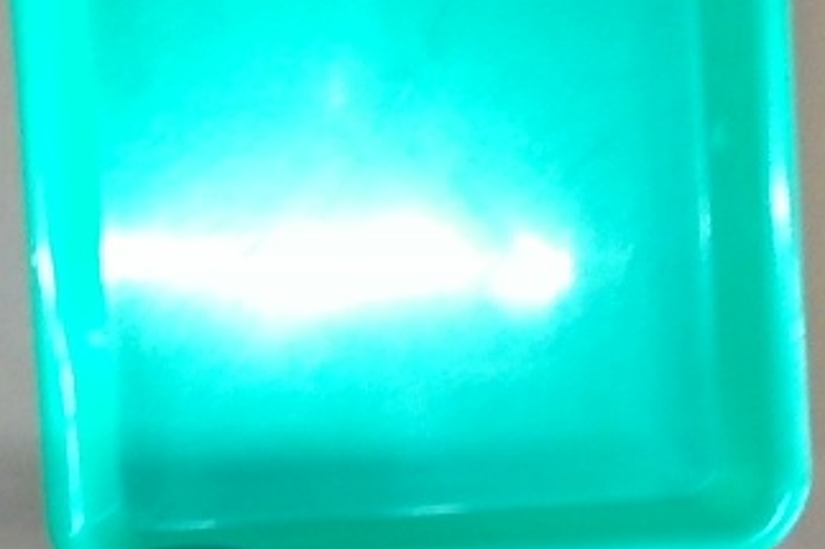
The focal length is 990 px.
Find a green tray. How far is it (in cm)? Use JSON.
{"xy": [404, 65], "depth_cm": 34.2}
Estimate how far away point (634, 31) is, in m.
0.341
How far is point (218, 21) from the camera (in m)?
0.342
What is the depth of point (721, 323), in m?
0.342
